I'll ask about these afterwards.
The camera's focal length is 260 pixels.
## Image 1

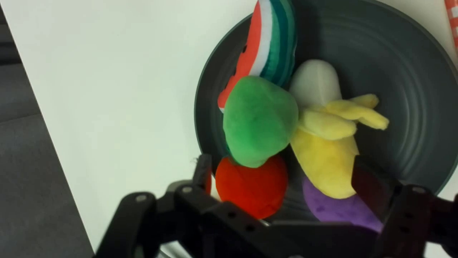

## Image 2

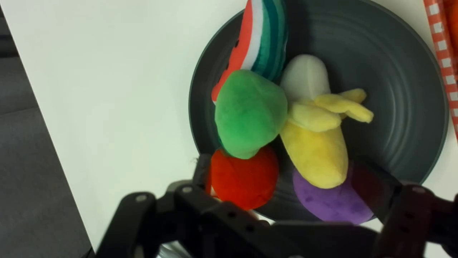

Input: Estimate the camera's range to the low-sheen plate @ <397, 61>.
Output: ~235 millimeters
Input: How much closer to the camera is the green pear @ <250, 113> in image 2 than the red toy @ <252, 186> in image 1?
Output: 66 millimeters
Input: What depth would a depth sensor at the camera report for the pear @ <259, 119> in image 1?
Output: ~194 millimeters
